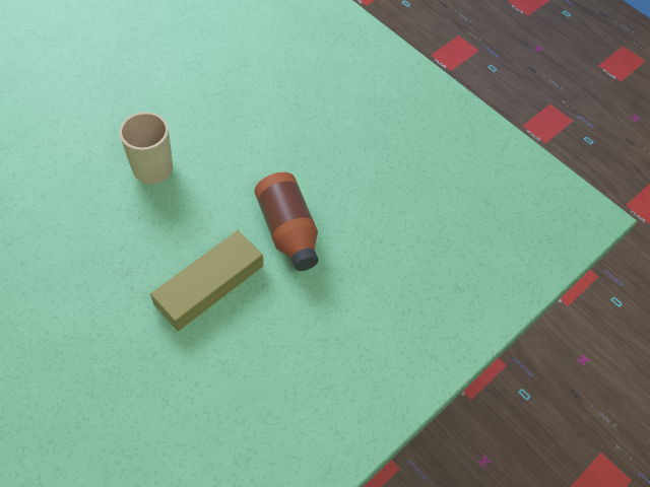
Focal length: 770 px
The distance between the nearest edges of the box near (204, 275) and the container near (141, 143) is 5.3 inches.
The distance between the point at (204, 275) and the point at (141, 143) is 8.6 inches.
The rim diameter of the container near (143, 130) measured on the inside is 2.1 inches.
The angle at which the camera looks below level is 59 degrees.
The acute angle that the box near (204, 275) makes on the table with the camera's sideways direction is 43 degrees.
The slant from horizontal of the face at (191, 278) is 0 degrees.
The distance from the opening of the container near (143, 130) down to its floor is 2.8 inches.
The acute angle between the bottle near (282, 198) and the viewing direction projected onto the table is 25 degrees.
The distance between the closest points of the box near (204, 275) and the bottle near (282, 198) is 0.8 inches.
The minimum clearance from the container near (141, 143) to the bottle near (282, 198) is 4.7 inches.
